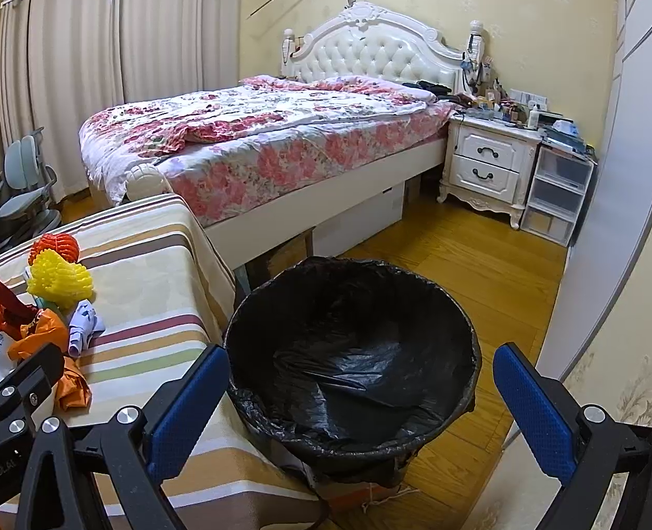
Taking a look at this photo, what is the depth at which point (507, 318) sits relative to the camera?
1.045m

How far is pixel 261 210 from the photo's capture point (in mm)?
942

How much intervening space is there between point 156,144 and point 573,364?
103.1cm

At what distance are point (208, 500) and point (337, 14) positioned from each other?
9.737 feet

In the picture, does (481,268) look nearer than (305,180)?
No

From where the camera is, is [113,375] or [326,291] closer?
[113,375]

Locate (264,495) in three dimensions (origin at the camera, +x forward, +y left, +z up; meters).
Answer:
(0.160, 0.043, -0.143)

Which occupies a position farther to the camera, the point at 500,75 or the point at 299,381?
the point at 500,75

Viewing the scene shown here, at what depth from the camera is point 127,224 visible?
0.397m

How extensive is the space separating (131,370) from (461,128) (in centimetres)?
178.9

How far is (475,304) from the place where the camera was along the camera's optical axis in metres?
1.120

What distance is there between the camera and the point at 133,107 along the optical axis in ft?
5.397

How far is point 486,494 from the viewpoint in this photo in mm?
499

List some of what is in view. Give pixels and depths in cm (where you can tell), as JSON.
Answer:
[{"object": "wardrobe wall", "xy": [621, 208]}, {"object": "black liner", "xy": [356, 364], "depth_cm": 41.0}, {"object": "white nightstand", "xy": [491, 172], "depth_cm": 152.1}]

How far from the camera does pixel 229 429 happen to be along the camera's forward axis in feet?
0.609

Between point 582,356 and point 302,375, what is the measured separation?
0.430m

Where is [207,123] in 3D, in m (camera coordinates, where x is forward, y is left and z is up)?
(0.828, 0.354, 0.405)

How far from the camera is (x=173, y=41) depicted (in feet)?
7.146
